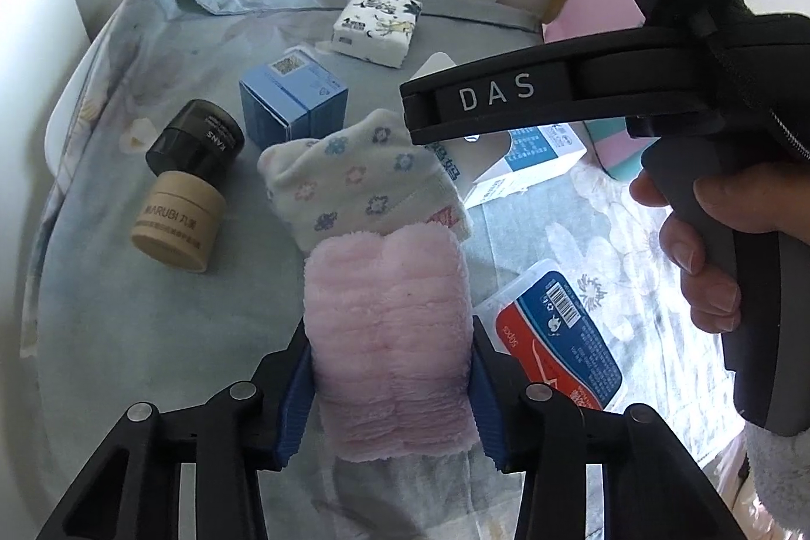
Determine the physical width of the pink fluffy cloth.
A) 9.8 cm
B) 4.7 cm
B) 4.7 cm
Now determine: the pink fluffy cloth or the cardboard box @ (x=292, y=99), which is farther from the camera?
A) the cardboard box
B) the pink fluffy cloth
A) the cardboard box
